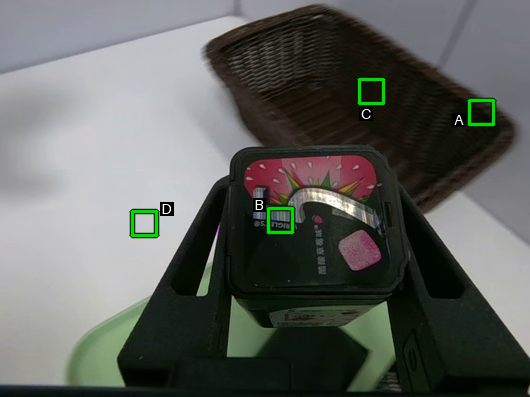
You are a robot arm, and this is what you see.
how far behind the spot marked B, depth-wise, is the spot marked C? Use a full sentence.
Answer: Along the optical axis, the spot marked C is offset behind the spot marked B by 337 mm.
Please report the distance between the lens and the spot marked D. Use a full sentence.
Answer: In camera coordinates, the spot marked D has a depth of 366 mm.
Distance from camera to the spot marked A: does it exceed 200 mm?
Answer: Yes
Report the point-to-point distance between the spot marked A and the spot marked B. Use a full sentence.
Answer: As the crow flies, the spot marked A to the spot marked B is 325 mm.
